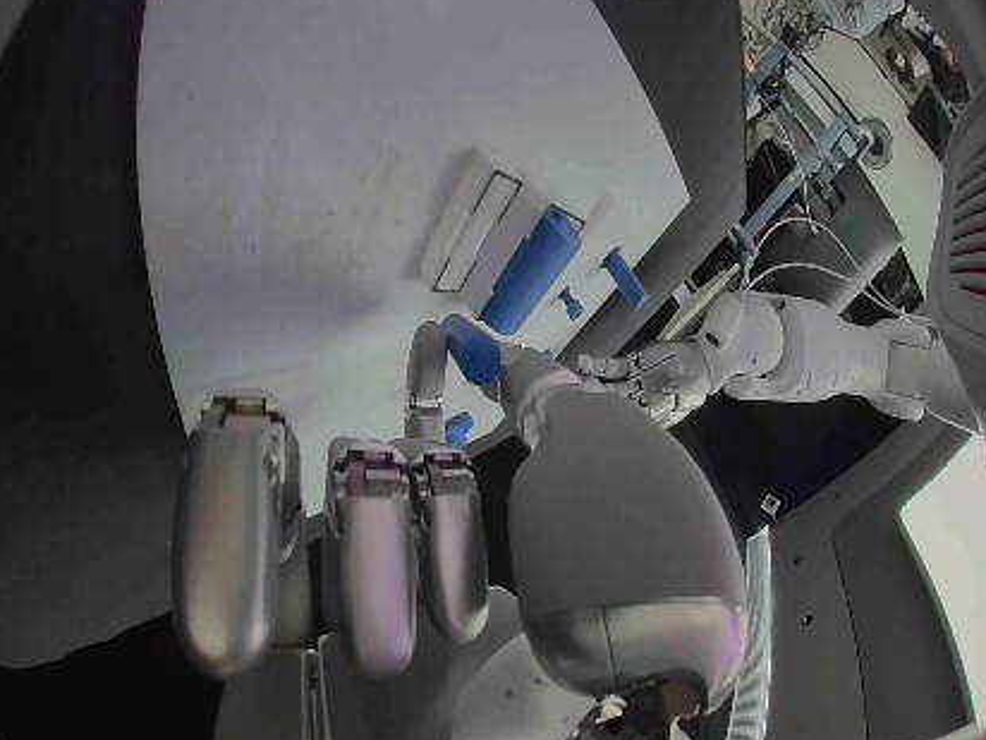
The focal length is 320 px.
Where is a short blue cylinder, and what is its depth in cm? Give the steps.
Pixel: (551, 245)
Edges: (513, 258), (549, 285)
Size in the image = sqrt((549 - 513)^2 + (285 - 258)^2) = 45 px
Real size ≈ 2.2 cm
Depth = focal length * real size / size in the image = 320 * 2.2 / 45 = 15.6 cm
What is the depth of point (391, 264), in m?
0.135
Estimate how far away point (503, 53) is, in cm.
8.6
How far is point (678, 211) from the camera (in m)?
0.278
